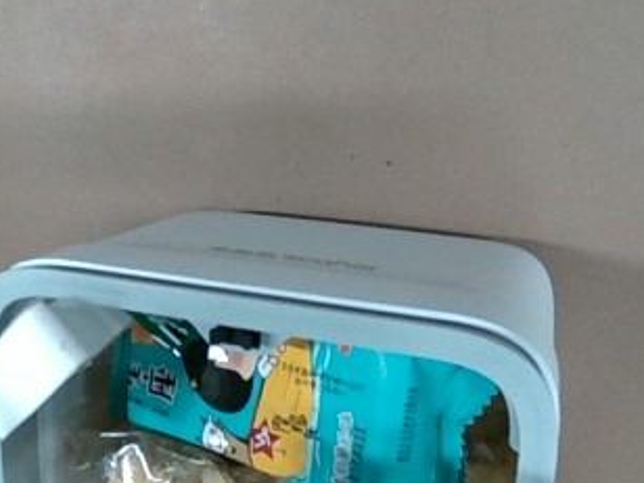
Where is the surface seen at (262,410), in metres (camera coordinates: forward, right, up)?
(0.202, -0.015, -0.042)

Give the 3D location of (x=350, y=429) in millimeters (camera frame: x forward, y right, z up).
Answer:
(195, 7, -45)

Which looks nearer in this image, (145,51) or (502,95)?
(502,95)

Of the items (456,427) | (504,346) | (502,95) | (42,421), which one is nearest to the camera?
(504,346)

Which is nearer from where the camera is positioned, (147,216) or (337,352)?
(337,352)

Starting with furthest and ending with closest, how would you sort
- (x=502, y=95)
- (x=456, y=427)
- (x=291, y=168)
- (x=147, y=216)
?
(x=147, y=216) → (x=291, y=168) → (x=502, y=95) → (x=456, y=427)

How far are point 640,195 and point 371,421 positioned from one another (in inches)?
5.40

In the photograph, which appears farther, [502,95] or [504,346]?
[502,95]

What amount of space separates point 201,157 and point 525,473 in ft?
0.616

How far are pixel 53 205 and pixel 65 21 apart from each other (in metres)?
0.077

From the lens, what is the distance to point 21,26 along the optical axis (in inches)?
12.97

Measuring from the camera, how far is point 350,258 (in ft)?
0.757

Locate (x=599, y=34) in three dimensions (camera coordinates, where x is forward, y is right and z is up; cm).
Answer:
(26.8, 9.0, 6.7)

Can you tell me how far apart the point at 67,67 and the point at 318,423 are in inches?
7.96

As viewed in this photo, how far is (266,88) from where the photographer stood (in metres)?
0.304

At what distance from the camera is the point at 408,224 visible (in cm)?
29.9

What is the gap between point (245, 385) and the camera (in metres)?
0.202

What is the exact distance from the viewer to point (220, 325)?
192mm

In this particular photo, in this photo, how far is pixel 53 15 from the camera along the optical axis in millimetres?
324

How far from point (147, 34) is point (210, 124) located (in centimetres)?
4.3

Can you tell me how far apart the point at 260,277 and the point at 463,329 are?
5.2cm

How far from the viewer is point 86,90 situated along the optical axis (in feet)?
1.071

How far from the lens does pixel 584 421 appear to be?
29.5cm
